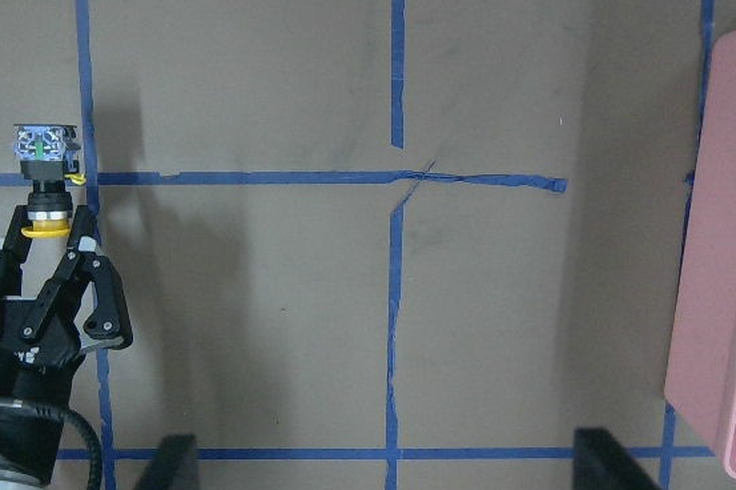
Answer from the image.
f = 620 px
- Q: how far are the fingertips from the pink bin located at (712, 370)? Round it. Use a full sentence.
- The gap from the gripper tips to the pink bin located at (712, 370) is around 39 centimetres.
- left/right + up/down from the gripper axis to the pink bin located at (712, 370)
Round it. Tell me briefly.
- You'd move 26 centimetres right and 8 centimetres down.
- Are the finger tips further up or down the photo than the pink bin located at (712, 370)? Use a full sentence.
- In the photo, the finger tips appear further down.
